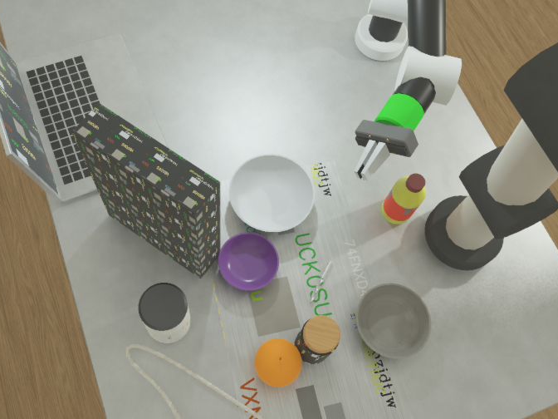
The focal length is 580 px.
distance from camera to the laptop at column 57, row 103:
110.3 cm
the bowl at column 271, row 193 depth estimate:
107.8 cm
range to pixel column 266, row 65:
119.7 cm
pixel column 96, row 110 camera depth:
78.5 cm
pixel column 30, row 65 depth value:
113.1 cm
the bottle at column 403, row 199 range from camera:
100.1 cm
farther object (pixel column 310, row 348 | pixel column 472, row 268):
pixel column 472, row 268
